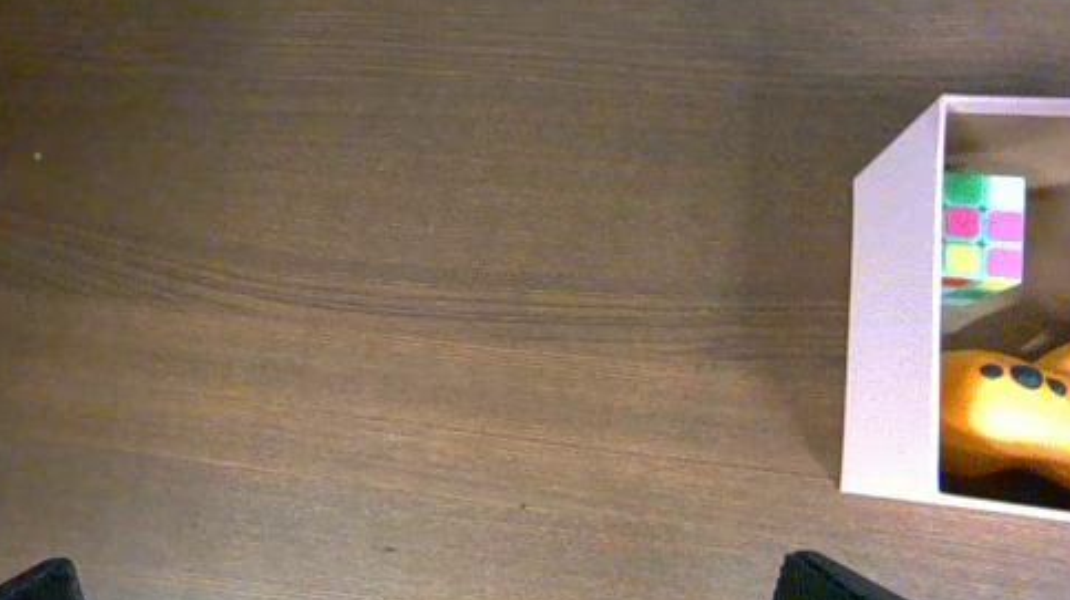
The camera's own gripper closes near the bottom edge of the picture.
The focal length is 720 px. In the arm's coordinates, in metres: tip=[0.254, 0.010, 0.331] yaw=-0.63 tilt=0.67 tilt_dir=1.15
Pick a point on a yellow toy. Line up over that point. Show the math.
Yellow toy: at (1044, 417)
Going straight down, the gripper lands at: (529, 510)
Gap right in the picture ≈ 0.241 m
Gap up in the picture ≈ 0.047 m
Picture right, in the arm's axes = (cos(yaw), sin(yaw)) = (cos(-0.63), sin(-0.63)) = (0.808, -0.589)
Picture up, in the arm's axes = (-sin(yaw), cos(yaw)) = (0.589, 0.808)
Move = gap right * picture right + gap up * picture up = 0.241 * (0.808, -0.589) + 0.047 * (0.589, 0.808) = (0.222, -0.104) m
New position = tip + move = (0.254, 0.010) + (0.222, -0.104) = (0.476, -0.094) m
Length of the move = sqrt(0.222^2 + (-0.104)^2) = 0.245 m
Lined up already (within 0.02 m)? 0.245 >= 0.02, so no
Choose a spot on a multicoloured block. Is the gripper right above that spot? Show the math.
Multicoloured block: at (984, 198)
Going straight down, the gripper lands at: (529, 510)
Gap right in the picture ≈ 0.234 m
Gap up in the picture ≈ 0.158 m
Picture right, in the arm's axes = (cos(yaw), sin(yaw)) = (cos(-0.63), sin(-0.63)) = (0.808, -0.589)
Picture up, in the arm's axes = (-sin(yaw), cos(yaw)) = (0.589, 0.808)
Move = gap right * picture right + gap up * picture up = 0.234 * (0.808, -0.589) + 0.158 * (0.589, 0.808) = (0.282, -0.010) m
New position = tip + move = (0.254, 0.010) + (0.282, -0.010) = (0.536, 0.000) m
Length of the move = sqrt(0.282^2 + (-0.010)^2) = 0.282 m
Lined up (within 0.02 m)? 0.282 >= 0.02, so no
